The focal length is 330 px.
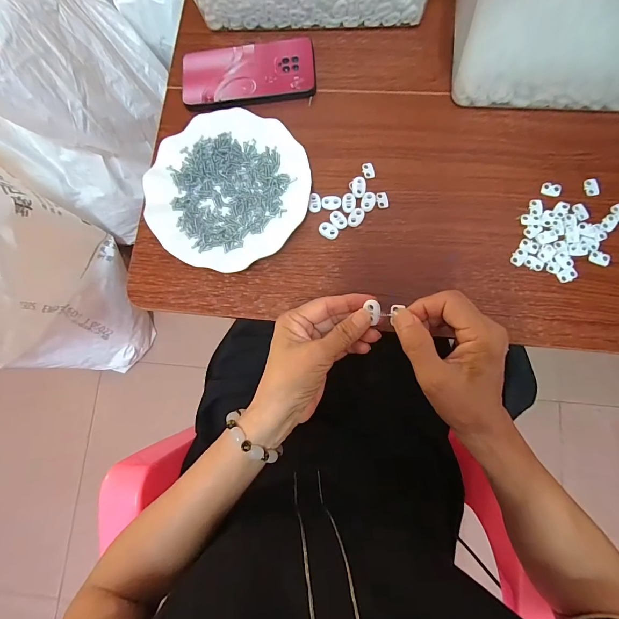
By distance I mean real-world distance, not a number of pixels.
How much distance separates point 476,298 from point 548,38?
0.951 feet

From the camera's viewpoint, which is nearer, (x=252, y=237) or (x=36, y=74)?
(x=252, y=237)

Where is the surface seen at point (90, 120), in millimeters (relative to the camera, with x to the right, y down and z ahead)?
(-374, -323, 562)

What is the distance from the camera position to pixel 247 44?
41.0cm

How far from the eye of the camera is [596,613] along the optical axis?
0.269 metres

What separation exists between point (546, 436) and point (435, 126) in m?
0.768

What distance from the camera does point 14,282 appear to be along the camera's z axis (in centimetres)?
52.8

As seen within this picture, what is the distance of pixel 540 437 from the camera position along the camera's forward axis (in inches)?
30.47

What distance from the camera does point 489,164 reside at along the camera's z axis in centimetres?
36.2

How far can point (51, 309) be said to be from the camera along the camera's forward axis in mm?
673

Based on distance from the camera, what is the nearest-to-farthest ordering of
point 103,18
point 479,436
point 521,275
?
1. point 479,436
2. point 521,275
3. point 103,18

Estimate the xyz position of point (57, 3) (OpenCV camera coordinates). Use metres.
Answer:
(-0.400, -0.485, 0.521)

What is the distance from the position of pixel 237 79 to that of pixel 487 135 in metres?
0.301

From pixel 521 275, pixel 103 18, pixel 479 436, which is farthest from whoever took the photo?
pixel 103 18

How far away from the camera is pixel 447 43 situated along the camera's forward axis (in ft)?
1.310

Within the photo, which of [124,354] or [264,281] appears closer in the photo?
[264,281]

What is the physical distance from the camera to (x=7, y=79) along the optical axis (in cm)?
47.4

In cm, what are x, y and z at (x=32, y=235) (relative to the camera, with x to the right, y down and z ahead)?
(-47.3, -12.7, 56.1)

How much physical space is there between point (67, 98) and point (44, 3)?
0.438ft

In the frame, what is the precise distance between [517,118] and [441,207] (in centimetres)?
13.7

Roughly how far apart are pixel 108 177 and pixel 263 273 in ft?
1.672

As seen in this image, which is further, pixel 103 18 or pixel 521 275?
pixel 103 18

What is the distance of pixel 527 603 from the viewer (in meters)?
0.326
